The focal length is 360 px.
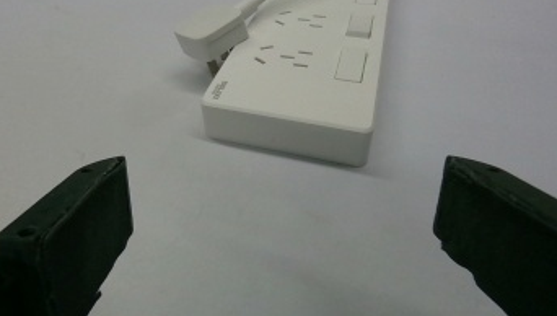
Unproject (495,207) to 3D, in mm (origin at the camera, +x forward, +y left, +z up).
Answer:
(79, -46, -11)

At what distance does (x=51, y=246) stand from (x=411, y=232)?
0.138 m

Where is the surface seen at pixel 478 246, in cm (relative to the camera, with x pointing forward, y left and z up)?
(8.5, -4.6, -2.0)

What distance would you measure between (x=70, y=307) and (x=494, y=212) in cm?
8.8

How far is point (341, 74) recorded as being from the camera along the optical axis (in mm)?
190

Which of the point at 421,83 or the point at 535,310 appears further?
the point at 421,83

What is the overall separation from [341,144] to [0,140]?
0.191m

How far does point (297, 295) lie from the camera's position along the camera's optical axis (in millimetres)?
138

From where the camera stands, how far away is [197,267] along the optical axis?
144mm

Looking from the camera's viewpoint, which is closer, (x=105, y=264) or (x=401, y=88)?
(x=105, y=264)

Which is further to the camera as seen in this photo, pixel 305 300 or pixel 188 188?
pixel 188 188

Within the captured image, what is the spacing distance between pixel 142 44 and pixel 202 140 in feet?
0.389

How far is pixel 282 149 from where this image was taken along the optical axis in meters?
0.183

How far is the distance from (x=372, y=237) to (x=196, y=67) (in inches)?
6.21

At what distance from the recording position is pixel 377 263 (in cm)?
14.7

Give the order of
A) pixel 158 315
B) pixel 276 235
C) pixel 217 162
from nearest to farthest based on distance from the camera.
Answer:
pixel 158 315, pixel 276 235, pixel 217 162

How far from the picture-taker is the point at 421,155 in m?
0.185

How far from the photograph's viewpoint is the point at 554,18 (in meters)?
0.272

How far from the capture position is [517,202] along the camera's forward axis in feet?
0.246

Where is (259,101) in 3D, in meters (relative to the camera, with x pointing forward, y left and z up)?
(0.177, 0.010, 0.028)

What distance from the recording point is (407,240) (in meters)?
0.154

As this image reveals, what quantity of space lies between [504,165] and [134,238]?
0.179 metres

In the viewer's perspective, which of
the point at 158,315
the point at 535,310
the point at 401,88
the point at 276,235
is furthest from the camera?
the point at 401,88
